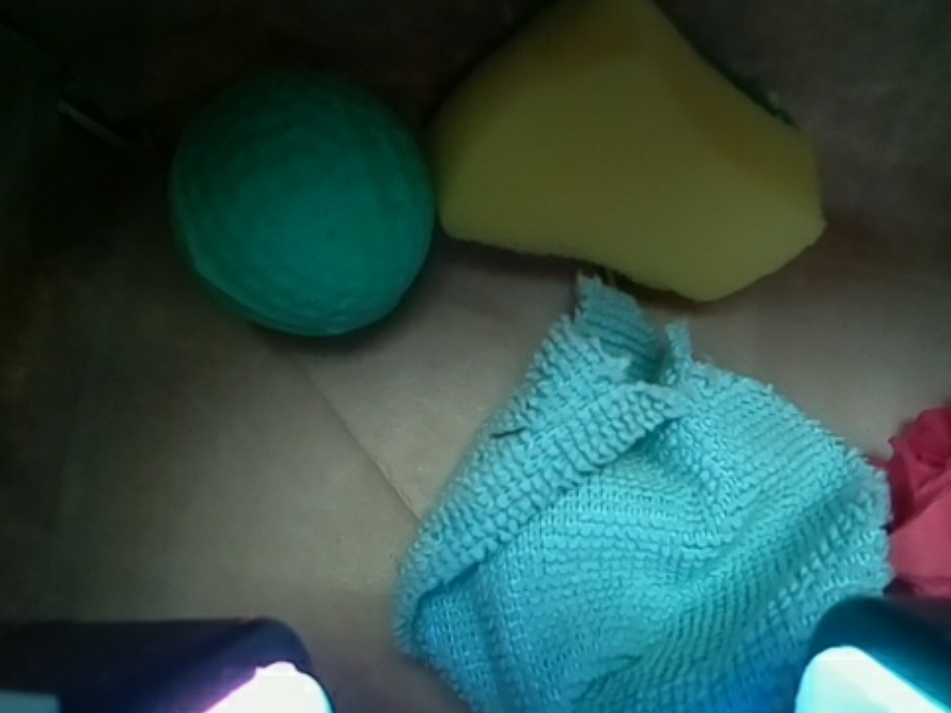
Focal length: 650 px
When shrinking the frame from the left edge only, which survives the crop longest, the yellow sponge or the green ball?
Answer:
the yellow sponge
Does the right side of the frame lie nearer to the green ball than the left side does?
Answer:
no
If a crop mistakenly cut the yellow sponge out of the photo, which half was kept, right or left?
Answer:
left
